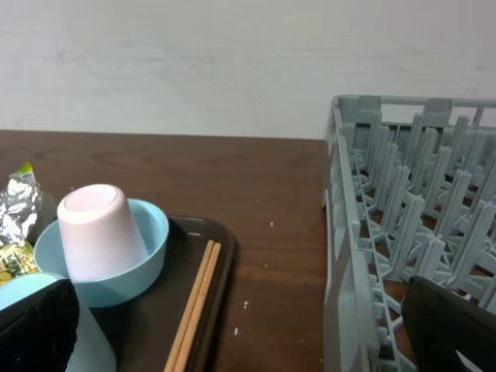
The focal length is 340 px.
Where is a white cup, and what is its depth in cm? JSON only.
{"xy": [101, 236], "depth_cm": 27.5}
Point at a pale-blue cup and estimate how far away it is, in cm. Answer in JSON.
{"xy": [105, 292], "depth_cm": 28.1}
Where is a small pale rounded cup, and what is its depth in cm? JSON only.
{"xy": [87, 351], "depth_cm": 21.7}
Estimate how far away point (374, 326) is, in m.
0.159
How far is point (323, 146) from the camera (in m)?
0.579
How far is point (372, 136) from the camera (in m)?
0.490
